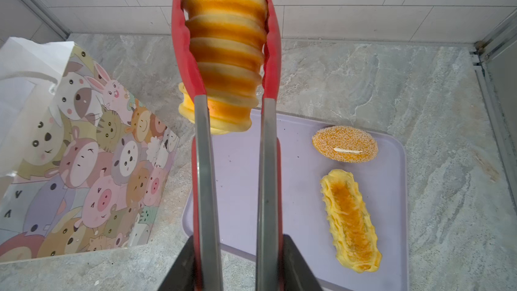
**Which way should the wrist shift in the image, left or right, to go from hovering above the ridged loaf at [226, 36] to hovering above the long frilled loaf at [350, 221]?**
right

**If a divider were set up midway between the long frilled loaf at [350, 221] and the ridged loaf at [226, 36], which compartment would the ridged loaf at [226, 36] end up in, from the camera's view: right or left?**
left

